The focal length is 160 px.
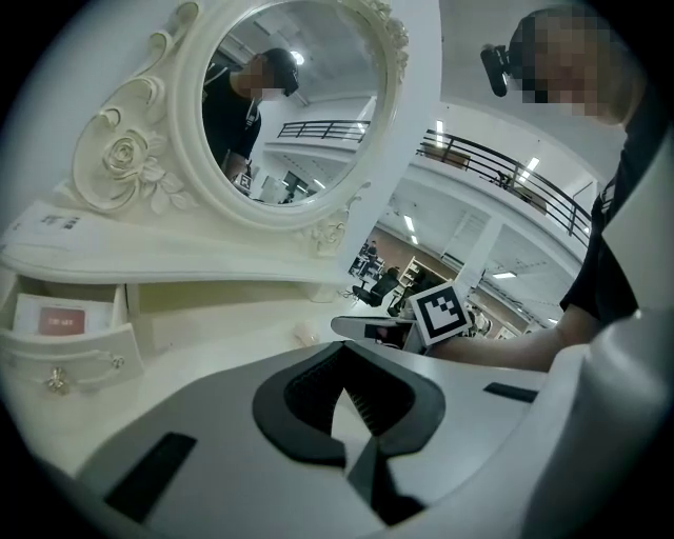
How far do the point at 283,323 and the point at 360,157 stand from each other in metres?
0.527

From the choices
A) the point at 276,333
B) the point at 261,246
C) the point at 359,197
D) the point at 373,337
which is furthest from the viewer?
the point at 359,197

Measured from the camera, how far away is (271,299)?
360mm

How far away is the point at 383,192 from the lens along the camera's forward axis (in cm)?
67.8

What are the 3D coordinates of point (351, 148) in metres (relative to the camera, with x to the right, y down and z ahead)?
(0.273, -2.757, 3.231)

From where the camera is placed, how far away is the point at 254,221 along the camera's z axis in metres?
0.296

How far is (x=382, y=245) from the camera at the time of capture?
428.8 centimetres

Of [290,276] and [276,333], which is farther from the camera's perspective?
[290,276]

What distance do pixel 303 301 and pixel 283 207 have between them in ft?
0.835

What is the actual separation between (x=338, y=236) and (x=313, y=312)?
27.7cm

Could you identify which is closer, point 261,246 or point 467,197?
point 261,246

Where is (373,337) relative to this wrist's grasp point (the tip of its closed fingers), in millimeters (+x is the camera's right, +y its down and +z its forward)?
(40, 48, 102)

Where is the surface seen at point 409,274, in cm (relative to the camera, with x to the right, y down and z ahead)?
(180.0, 21.0, 391.2)

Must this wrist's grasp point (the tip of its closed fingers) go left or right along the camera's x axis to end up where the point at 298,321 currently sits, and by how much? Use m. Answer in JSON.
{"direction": "left", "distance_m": 0.101}

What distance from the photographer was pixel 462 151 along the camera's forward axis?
2.106 metres

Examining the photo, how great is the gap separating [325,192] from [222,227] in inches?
11.75

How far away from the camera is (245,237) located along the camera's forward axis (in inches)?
12.09

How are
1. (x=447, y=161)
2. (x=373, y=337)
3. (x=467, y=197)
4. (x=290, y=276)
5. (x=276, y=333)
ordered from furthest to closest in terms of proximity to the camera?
(x=447, y=161), (x=467, y=197), (x=290, y=276), (x=276, y=333), (x=373, y=337)

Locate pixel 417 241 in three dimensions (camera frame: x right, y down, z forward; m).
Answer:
(2.049, -0.647, 3.905)

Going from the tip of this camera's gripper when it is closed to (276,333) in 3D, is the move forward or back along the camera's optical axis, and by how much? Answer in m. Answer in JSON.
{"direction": "forward", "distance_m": 0.165}

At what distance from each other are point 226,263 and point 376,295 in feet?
10.046

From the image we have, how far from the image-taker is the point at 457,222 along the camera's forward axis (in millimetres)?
2873

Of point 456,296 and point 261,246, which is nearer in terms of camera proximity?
point 456,296

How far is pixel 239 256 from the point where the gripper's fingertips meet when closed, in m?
0.267

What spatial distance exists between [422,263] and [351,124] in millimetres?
4105

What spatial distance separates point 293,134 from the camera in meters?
3.775

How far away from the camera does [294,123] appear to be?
144.92 inches
